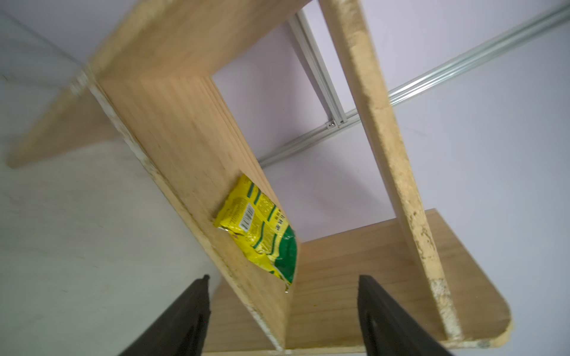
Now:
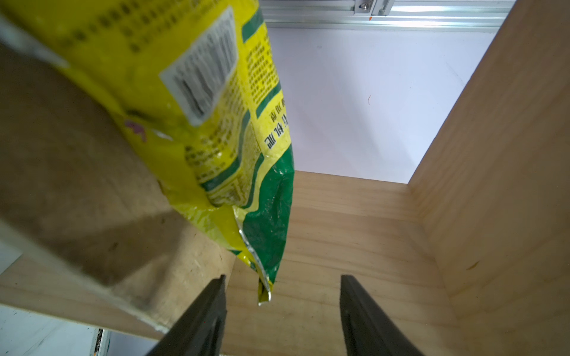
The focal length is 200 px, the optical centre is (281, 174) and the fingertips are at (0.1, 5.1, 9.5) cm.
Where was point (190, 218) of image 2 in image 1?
[254, 262]
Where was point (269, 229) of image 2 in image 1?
[286, 263]
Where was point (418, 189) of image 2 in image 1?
[398, 219]
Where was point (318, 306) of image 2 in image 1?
[340, 311]
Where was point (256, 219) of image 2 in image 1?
[280, 260]
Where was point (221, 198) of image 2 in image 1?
[260, 250]
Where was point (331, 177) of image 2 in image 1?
[344, 233]
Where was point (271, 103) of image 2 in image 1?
[273, 213]
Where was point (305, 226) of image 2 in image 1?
[329, 269]
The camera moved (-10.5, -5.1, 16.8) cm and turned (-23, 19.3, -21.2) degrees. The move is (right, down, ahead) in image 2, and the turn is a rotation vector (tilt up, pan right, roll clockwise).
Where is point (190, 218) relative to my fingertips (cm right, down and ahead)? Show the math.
Match in image 1: (254, 262)
Lens distortion: small, but non-square pixels can throw off triangulation
Depth ≈ 8.8 cm
Right of the camera = (x - centre x) × depth / focal length = (190 - 281) × 8.8 / 200 = -4.0 cm
Down from the camera = (y - centre y) × depth / focal length = (218 - 174) × 8.8 / 200 = 1.9 cm
Offset = (right, down, depth) - fingertips = (-4.0, 1.9, 8.8) - (0.1, 5.1, 9.5) = (-4.1, -3.2, -0.7) cm
Between the fingers? no
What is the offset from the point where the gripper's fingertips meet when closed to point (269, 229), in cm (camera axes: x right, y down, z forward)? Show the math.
Match in image 1: (286, 263)
Lens distortion: small
Corrected for the turn = (286, 263) rotated by (23, -19.3, 21.2) degrees = (202, 165)
Shift in x = 202 - 269 = -67 px
Pixels from centre = 202 - 281 = -79 px
Depth = (focal length × move right - pixels from centre × move ahead) / shift = (200 × (-10.5) - (-79) × 16.8) / (-67) = (-2100 - (-1327.2)) / (-67) = -772.8 / (-67) = 11.5 cm
Right of the camera ≈ -0.7 cm
Down from the camera ≈ 3.0 cm
Offset = (right, down, depth) - fingertips = (-0.7, 3.0, 11.5) - (0.1, 5.1, 9.5) = (-0.8, -2.1, 2.0) cm
Between the fingers? no
